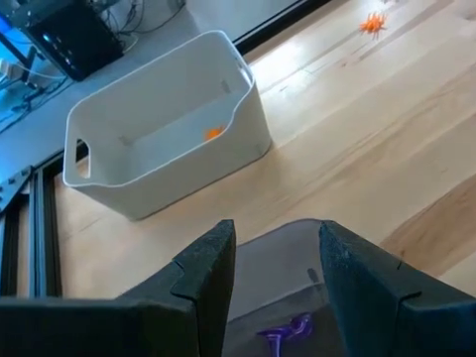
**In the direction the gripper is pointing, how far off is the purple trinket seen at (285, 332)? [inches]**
About 3.1 inches along the axis.

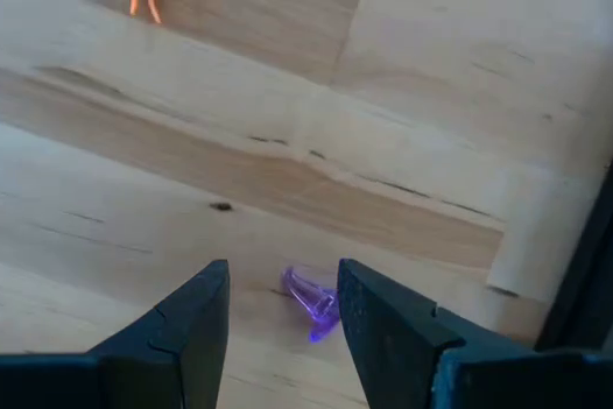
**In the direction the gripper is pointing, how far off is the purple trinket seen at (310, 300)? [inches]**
About 0.6 inches along the axis.

